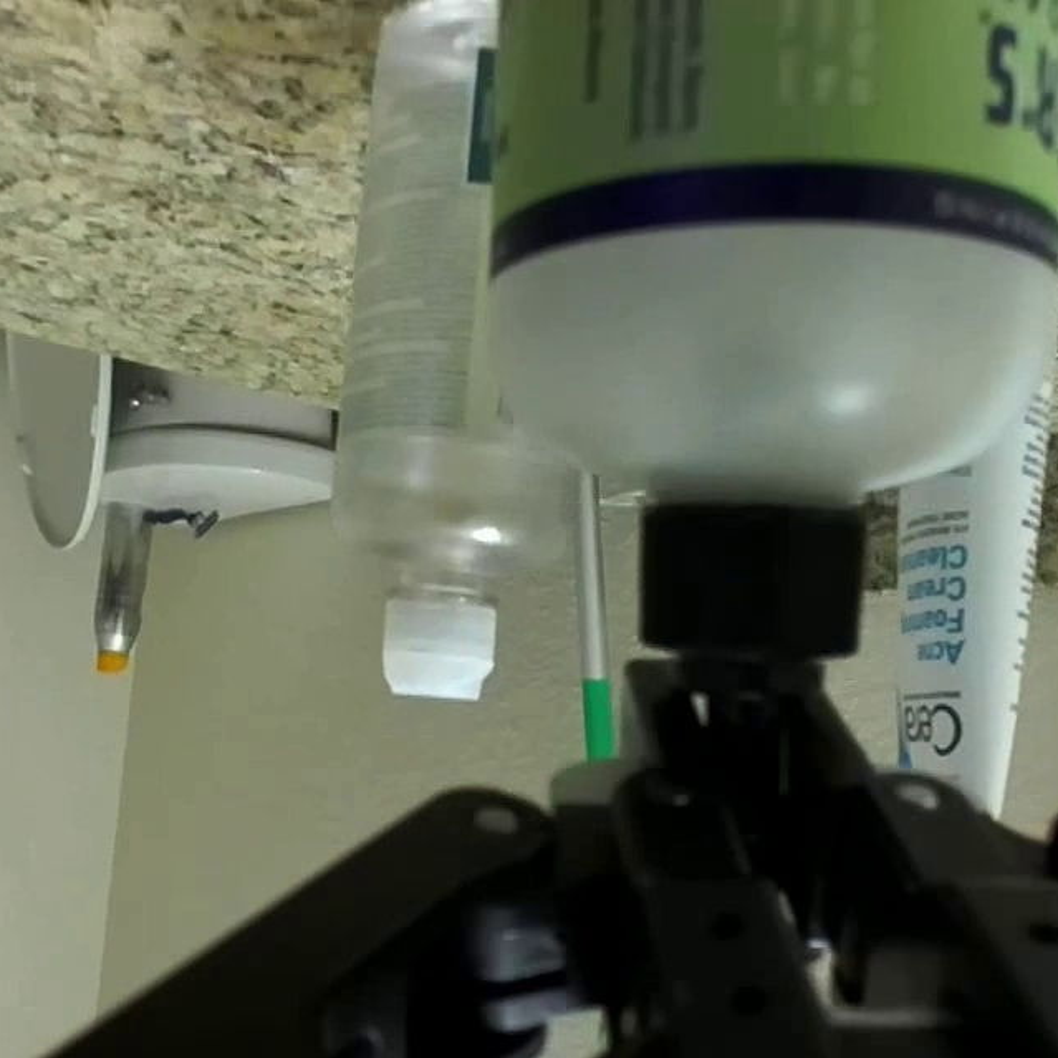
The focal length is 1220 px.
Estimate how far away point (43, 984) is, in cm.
170.1
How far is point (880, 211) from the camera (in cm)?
12.0
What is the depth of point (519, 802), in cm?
12.3
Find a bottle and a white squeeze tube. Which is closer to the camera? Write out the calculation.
Bottle: at (782, 159), depth ≈ 12.0 cm
White squeeze tube: at (972, 507), depth ≈ 29.3 cm
Comparison: 12.0 < 29.3
Answer: bottle
